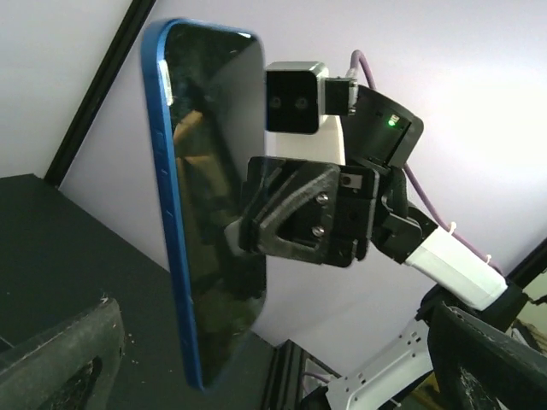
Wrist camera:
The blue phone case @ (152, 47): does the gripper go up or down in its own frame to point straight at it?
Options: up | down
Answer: up
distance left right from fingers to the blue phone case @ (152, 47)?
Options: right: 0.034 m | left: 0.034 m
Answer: left: 0.034 m
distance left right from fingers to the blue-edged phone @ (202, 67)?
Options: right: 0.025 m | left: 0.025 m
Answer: left: 0.025 m
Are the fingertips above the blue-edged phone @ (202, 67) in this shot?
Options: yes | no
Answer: no
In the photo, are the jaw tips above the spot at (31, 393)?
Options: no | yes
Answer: yes
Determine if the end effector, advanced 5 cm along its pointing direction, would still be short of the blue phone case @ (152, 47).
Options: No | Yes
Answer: No
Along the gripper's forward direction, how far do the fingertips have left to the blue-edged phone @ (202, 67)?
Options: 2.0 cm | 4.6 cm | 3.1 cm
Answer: 4.6 cm
